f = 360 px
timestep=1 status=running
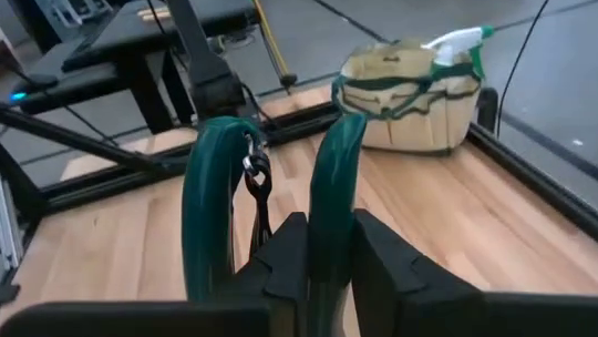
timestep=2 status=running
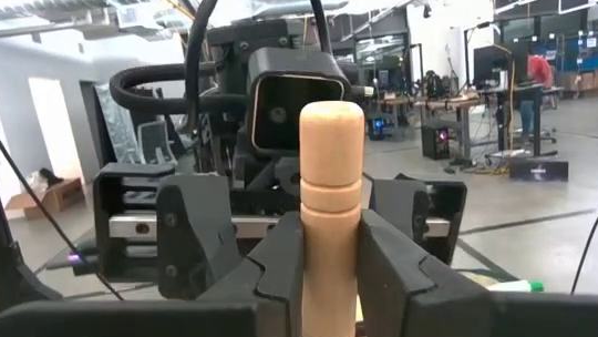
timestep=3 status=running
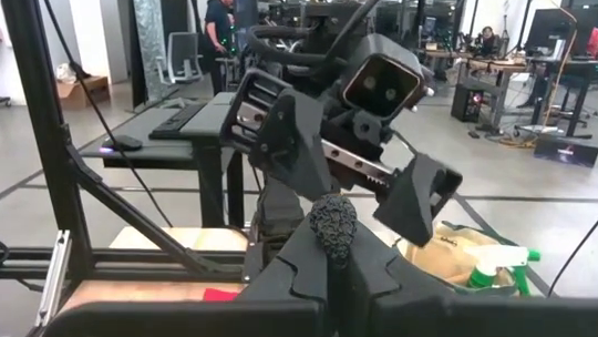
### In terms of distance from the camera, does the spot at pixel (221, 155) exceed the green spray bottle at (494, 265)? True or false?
true

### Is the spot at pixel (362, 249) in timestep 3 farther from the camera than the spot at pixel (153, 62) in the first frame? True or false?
false

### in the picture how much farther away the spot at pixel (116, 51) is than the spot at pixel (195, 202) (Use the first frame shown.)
roughly 33.7 inches

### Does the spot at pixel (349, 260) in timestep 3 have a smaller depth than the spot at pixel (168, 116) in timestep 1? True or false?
true

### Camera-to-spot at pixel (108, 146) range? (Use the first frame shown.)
roughly 23.1 inches

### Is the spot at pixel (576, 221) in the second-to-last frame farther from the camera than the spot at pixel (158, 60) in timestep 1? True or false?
true

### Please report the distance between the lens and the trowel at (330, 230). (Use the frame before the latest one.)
roughly 3.6 inches

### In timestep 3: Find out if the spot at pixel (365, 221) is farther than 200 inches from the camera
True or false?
false

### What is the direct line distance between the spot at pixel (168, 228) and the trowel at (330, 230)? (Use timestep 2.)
roughly 3.4 inches

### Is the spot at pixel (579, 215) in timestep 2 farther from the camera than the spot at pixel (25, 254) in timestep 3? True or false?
true

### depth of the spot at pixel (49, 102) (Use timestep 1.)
roughly 38.1 inches

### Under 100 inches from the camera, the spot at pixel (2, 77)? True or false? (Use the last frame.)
false

